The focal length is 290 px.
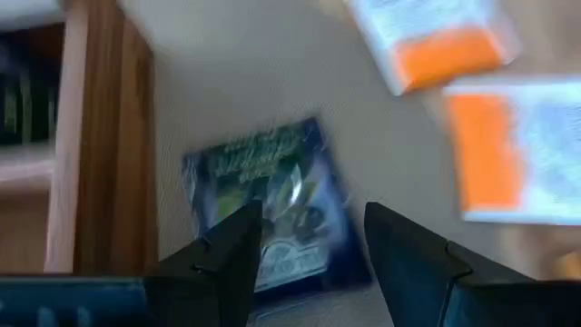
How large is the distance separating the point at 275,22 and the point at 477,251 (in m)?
0.145

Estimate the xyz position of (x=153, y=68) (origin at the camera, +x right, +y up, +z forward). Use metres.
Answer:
(-0.073, 0.051, 0.153)

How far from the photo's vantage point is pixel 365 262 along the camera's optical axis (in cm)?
11.9

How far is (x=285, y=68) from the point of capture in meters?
0.148

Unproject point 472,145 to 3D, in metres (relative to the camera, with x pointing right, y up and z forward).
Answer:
(0.080, 0.009, 0.130)

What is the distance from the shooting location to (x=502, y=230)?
0.120 meters

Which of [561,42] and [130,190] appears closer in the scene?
[130,190]

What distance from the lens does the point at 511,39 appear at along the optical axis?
14.6 cm

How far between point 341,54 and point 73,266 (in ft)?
0.453

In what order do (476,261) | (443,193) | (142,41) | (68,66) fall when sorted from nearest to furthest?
1. (476,261)
2. (68,66)
3. (443,193)
4. (142,41)

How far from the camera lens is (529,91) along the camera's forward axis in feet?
0.445

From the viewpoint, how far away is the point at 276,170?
0.132 meters

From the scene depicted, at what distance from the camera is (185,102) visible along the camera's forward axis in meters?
0.145

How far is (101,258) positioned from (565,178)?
18.0cm

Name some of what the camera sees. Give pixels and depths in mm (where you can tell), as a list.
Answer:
- wooden tray [100, 136]
- black tea packet [271, 204]: 128 mm

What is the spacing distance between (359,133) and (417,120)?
2.8 cm

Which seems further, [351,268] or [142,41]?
[142,41]

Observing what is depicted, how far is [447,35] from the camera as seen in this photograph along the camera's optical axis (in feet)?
0.487
